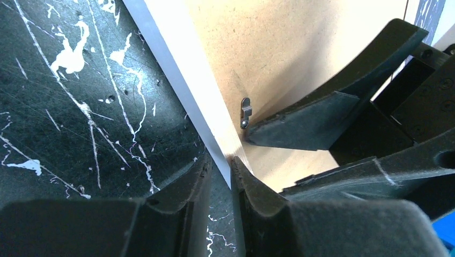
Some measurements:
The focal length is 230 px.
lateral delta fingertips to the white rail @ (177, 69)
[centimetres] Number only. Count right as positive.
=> -1.8
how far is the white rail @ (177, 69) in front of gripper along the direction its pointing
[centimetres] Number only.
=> 0.7
